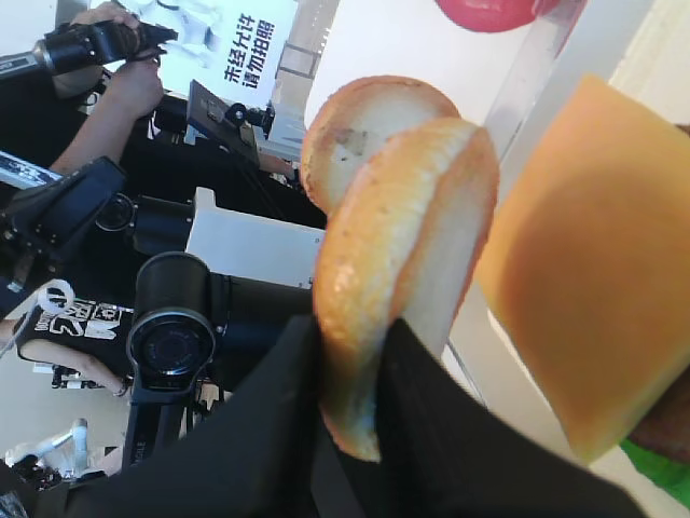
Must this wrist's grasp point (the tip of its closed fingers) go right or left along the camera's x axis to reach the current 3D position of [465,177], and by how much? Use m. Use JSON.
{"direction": "right", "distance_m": 0.029}

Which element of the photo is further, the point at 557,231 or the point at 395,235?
the point at 557,231

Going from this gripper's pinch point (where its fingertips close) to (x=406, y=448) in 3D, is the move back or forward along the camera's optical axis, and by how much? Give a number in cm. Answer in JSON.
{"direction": "back", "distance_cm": 4.6}

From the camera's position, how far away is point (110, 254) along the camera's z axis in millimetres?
1061

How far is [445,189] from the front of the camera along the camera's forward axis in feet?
0.39

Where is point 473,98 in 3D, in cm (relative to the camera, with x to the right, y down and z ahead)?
(8.1, -9.2, 34.0)

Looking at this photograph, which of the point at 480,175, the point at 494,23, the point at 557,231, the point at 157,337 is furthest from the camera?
the point at 157,337

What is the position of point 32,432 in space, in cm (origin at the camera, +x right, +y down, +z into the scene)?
(-228.2, 137.4, 383.9)

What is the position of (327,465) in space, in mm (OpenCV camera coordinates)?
(-17, 181, 430)

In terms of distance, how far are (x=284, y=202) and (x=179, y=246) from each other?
299mm

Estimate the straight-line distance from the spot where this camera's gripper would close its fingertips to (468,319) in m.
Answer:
0.16

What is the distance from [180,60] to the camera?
112.66 inches

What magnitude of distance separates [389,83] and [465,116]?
8.8 centimetres

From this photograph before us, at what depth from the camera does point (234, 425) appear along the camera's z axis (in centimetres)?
7.4

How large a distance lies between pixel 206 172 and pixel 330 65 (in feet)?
2.60

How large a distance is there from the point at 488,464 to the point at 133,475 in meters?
0.04

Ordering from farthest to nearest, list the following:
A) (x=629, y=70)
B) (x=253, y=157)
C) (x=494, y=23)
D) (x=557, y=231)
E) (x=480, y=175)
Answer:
(x=253, y=157)
(x=494, y=23)
(x=629, y=70)
(x=557, y=231)
(x=480, y=175)

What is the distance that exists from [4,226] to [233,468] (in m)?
0.37

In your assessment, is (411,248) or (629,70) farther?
(629,70)

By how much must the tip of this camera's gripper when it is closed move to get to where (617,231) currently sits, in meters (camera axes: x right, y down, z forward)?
(0.075, -0.028, 0.025)

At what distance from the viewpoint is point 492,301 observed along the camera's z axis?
0.19 metres

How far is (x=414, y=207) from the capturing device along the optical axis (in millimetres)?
104

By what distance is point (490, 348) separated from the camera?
26.2 centimetres

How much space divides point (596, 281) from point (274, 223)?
2.748 feet

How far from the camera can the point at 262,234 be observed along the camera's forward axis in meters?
0.96

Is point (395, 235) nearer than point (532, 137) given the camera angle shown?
Yes

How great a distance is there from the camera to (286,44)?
2973mm
